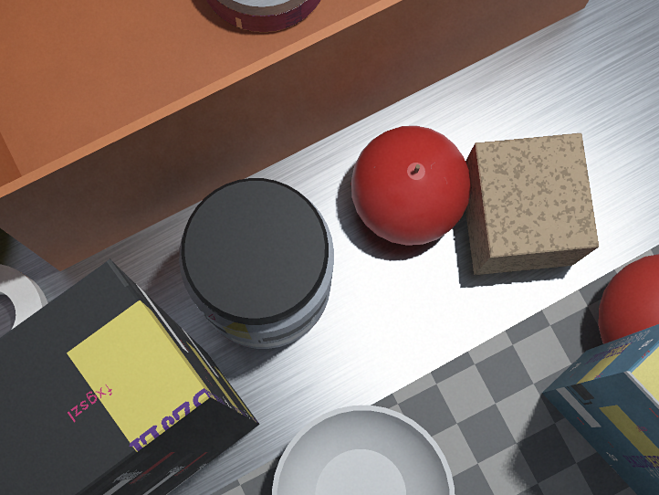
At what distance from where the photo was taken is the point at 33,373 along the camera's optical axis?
0.321m

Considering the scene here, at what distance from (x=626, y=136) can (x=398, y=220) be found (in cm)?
17.6

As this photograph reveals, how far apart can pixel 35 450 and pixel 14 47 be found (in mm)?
427

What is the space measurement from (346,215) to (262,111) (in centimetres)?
12.4

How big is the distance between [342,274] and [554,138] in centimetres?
15.4

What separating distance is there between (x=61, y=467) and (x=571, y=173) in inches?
15.07

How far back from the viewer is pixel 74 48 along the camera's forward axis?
2.235 ft

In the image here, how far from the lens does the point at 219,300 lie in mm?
540

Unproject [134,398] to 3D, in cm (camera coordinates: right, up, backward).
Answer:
(-5.9, -4.6, -32.0)

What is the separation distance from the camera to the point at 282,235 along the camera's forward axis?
1.795 ft

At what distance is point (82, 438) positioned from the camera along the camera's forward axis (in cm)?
31.8

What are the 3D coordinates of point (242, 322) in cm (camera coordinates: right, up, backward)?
(-4.5, -3.9, -54.6)

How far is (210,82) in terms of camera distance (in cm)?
67.8

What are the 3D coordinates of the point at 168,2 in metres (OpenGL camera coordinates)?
(-0.105, 0.160, -0.688)

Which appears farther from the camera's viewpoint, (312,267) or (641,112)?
(641,112)

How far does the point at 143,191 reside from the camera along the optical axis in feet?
1.936

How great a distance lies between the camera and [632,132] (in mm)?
680

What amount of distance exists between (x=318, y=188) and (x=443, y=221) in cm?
9.4

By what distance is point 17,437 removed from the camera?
31.7 cm
